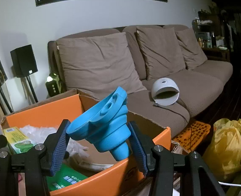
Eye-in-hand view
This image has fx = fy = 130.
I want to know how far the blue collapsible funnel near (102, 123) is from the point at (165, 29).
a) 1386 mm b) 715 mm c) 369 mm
a

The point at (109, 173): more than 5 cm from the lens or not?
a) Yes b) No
a

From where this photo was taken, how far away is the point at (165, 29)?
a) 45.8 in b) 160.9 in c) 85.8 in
a

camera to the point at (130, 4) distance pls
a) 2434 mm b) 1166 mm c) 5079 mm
b

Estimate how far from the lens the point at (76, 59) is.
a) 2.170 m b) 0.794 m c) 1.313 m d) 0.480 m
b

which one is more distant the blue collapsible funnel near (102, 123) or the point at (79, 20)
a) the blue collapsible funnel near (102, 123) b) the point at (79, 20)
b

